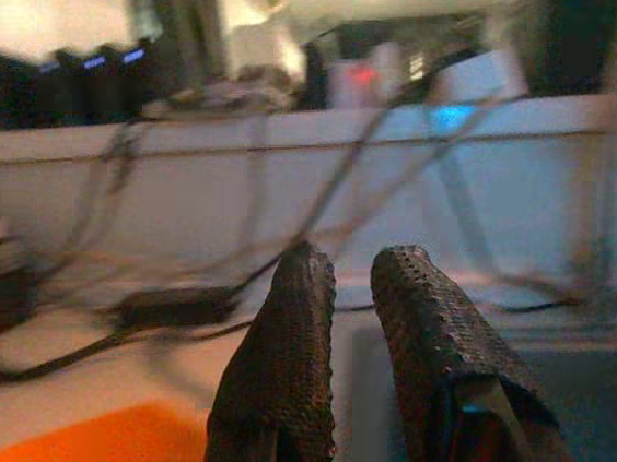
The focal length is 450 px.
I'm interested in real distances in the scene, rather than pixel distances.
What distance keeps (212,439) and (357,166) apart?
1.406ft

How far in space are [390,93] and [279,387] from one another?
0.441 metres

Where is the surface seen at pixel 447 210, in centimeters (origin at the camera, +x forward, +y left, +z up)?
(47.1, -14.9, 2.2)

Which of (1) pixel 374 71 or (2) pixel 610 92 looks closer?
(2) pixel 610 92

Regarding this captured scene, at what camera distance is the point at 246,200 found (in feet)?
1.641

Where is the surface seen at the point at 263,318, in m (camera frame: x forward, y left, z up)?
(0.076, 0.008, -0.015)

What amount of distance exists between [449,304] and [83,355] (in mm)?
444

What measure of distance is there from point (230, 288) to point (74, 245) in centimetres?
20.4

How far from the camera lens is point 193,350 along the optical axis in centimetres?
44.2

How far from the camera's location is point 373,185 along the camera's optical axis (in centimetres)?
47.8

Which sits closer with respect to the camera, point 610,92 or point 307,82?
point 610,92

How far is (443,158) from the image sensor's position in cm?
45.6

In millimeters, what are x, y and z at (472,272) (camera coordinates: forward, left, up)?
(487, -181, -47)

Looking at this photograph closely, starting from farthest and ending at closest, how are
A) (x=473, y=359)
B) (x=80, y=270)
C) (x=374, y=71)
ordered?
(x=80, y=270), (x=374, y=71), (x=473, y=359)

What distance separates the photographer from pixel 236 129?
476mm

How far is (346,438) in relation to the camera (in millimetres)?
302

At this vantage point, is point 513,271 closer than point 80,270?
Yes

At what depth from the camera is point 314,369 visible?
0.065 metres

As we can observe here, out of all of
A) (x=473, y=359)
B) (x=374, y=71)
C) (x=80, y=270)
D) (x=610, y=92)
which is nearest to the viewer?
(x=473, y=359)

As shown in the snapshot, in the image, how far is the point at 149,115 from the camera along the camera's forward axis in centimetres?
48.3

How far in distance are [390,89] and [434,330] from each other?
0.434 m

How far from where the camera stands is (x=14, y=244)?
0.533m

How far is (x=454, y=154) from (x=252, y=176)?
0.217m
